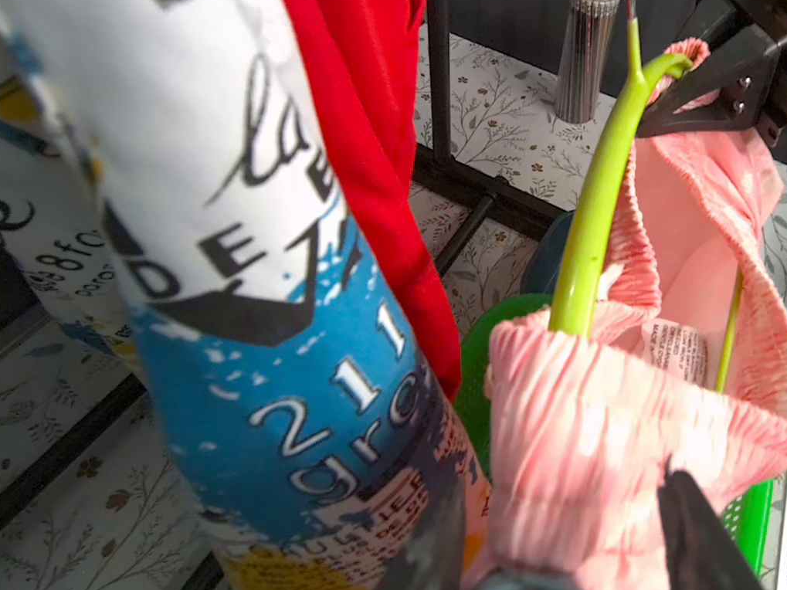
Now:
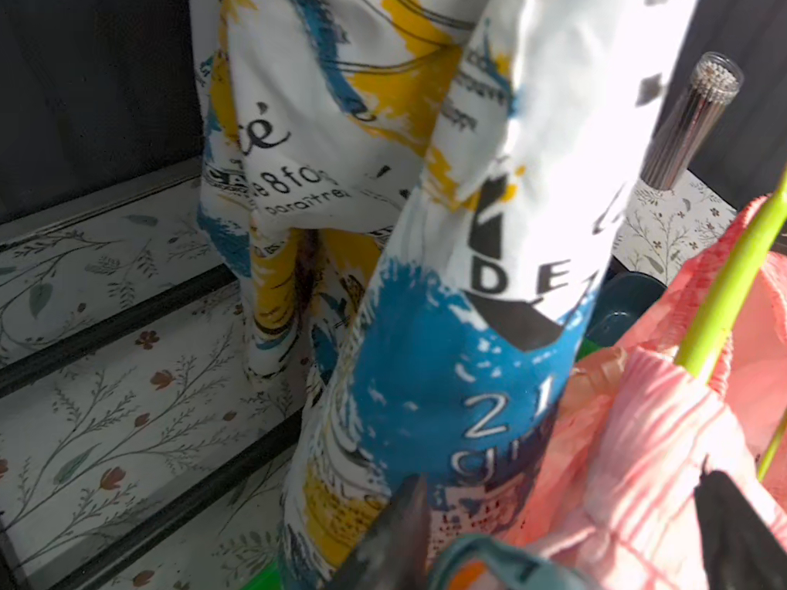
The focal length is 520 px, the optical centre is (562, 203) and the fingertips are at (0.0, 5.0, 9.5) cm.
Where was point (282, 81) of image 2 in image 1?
out of view
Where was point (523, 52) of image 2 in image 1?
out of view
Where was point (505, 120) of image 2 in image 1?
[30, 81]
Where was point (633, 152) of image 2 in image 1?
[232, 71]
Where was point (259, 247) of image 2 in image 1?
[109, 335]
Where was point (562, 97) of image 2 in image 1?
[63, 24]
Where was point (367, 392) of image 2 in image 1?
[171, 450]
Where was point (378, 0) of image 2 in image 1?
out of view
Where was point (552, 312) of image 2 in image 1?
[271, 291]
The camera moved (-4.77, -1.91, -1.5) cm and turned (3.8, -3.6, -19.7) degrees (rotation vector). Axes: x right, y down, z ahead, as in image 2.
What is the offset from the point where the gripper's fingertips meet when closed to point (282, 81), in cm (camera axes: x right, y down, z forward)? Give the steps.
Match in image 1: out of view, so can't triangulate
Depth by eye ≈ 15.8 cm
Right of the camera ≈ -8.5 cm
Down from the camera ≈ -3.5 cm
Offset = (right, down, depth) - fingertips = (-8.5, -3.5, 15.8) - (0.0, 5.0, 9.5) = (-8.5, -8.5, 6.3) cm
Between the fingers? no
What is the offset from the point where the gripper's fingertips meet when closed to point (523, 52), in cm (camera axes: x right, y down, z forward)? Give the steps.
Match in image 1: out of view, so can't triangulate
Depth by eye ≈ 8.3 cm
Right of the camera = (x - centre x) · depth / focal length = (523 - 562) · 8.3 / 520 = -0.6 cm
Down from the camera = (y - centre y) · depth / focal length = (52 - 203) · 8.3 / 520 = -2.4 cm
Offset = (right, down, depth) - fingertips = (-0.6, -2.4, 8.3) - (0.0, 5.0, 9.5) = (-0.6, -7.4, -1.2) cm
Between the fingers? no
